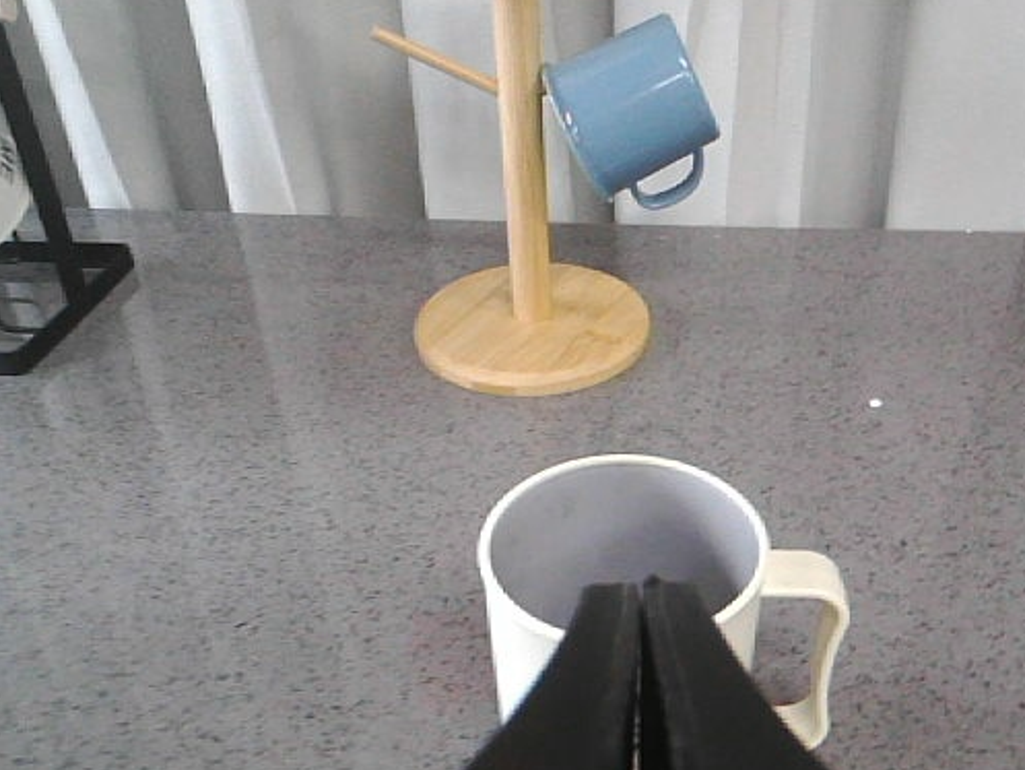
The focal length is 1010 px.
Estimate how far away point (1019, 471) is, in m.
0.47
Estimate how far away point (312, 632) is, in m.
0.39
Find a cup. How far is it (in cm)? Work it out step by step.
Position in the image: (632, 106)
Endpoints: (571, 151), (701, 93)
Size in pixels = sqrt((701 - 571)^2 + (151 - 93)^2) = 142 px
True size ≈ 6.8 cm
Distance from the camera = focal length * true size / size in pixels = 1010 * 6.8 / 142 = 48.4 cm
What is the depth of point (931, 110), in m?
0.64
